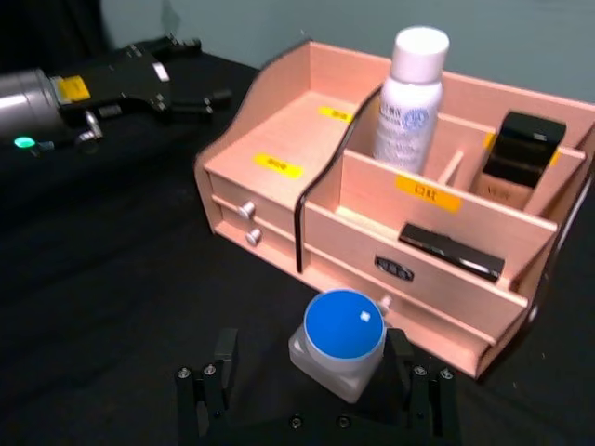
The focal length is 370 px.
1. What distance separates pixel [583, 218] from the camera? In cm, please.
It's about 37.8 centimeters away.
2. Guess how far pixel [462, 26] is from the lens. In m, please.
0.438 meters from the camera.
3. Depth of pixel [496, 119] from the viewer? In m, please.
Approximately 0.319 meters.
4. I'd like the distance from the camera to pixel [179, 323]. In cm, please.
Its depth is about 31.1 centimeters.
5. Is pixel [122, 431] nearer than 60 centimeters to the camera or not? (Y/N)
Y
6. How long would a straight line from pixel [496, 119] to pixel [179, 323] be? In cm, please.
roughly 32.7 centimeters
